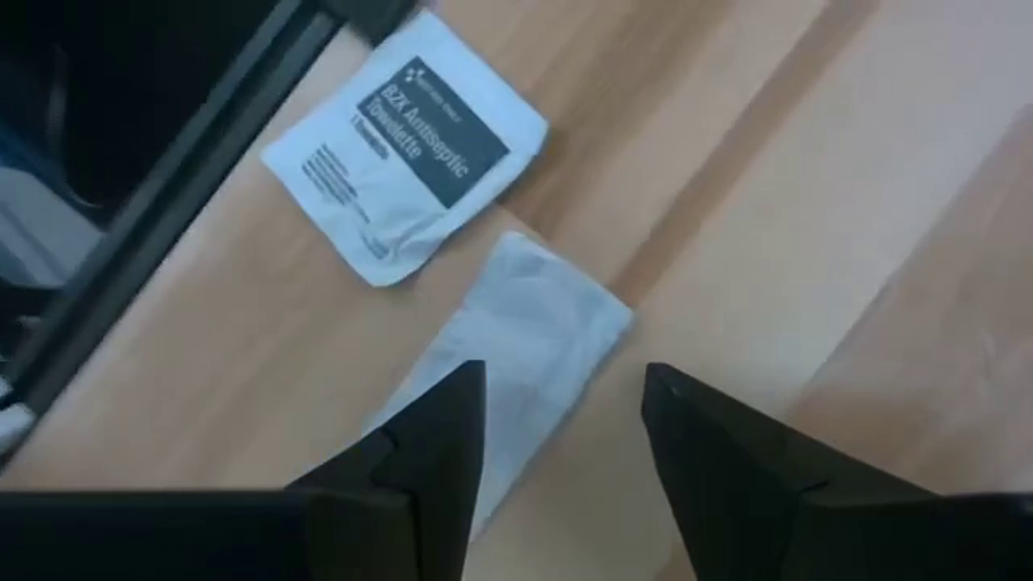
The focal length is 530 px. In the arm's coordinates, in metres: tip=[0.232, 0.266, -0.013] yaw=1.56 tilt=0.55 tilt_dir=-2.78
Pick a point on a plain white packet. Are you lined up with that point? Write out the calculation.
Plain white packet: at (517, 363)
Going straight down, the gripper lands at: (570, 384)
Error right in the image ≈ -0.010 m
Error up in the image ≈ 0.005 m
Image right, in the arm's axes = (cos(yaw), sin(yaw)) = (cos(1.56), sin(1.56)) = (0.011, 1.000)
Image up, in the arm's axes = (-sin(yaw), cos(yaw)) = (-1.000, 0.011)
Move = error right · image right + error up · image up = -0.010 · (0.011, 1.000) + 0.005 · (-1.000, 0.011) = (-0.005, -0.010) m
Target = tip + move = (0.232, 0.266) + (-0.005, -0.010) = (0.227, 0.256) m
Distance to move = √((-0.005)² + (-0.010)²) = 0.011 m
Lined up (within 0.02 m)? 0.011 < 0.02, so yes
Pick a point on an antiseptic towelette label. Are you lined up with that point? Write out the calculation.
Antiseptic towelette label: at (404, 144)
Going straight down, the gripper lands at: (570, 384)
Error right in the image ≈ -0.036 m
Error up in the image ≈ 0.053 m
Image right, in the arm's axes = (cos(yaw), sin(yaw)) = (cos(1.56), sin(1.56)) = (0.011, 1.000)
Image up, in the arm's axes = (-sin(yaw), cos(yaw)) = (-1.000, 0.011)
Move = error right · image right + error up · image up = -0.036 · (0.011, 1.000) + 0.053 · (-1.000, 0.011) = (-0.053, -0.035) m
Target = tip + move = (0.232, 0.266) + (-0.053, -0.035) = (0.179, 0.231) m
Distance to move = √((-0.053)² + (-0.035)²) = 0.064 m
Lined up (within 0.02 m)? 0.064 ≥ 0.02, so no
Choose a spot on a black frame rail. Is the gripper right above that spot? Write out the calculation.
Black frame rail: at (146, 210)
Going straight down, the gripper lands at: (570, 384)
Error right in the image ≈ -0.105 m
Error up in the image ≈ 0.043 m
Image right, in the arm's axes = (cos(yaw), sin(yaw)) = (cos(1.56), sin(1.56)) = (0.011, 1.000)
Image up, in the arm's axes = (-sin(yaw), cos(yaw)) = (-1.000, 0.011)
Move = error right · image right + error up · image up = -0.105 · (0.011, 1.000) + 0.043 · (-1.000, 0.011) = (-0.044, -0.105) m
Target = tip + move = (0.232, 0.266) + (-0.044, -0.105) = (0.188, 0.161) m
Distance to move = √((-0.044)² + (-0.105)²) = 0.114 m
Lined up (within 0.02 m)? 0.114 ≥ 0.02, so no
